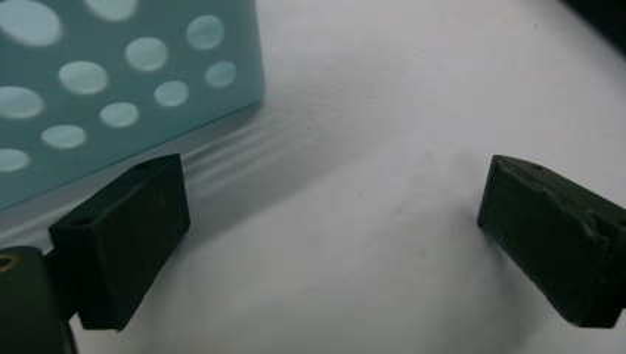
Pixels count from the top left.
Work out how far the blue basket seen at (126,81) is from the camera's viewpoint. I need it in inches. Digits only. 3.3
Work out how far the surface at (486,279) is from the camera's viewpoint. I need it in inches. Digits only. 3.6
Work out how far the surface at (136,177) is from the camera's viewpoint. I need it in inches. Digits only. 2.8
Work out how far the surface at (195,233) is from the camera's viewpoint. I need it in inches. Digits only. 3.8
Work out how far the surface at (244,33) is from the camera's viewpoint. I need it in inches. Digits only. 3.5
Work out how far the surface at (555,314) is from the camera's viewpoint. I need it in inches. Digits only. 3.3
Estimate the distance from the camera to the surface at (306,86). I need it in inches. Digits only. 4.8
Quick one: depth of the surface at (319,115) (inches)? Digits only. 4.6
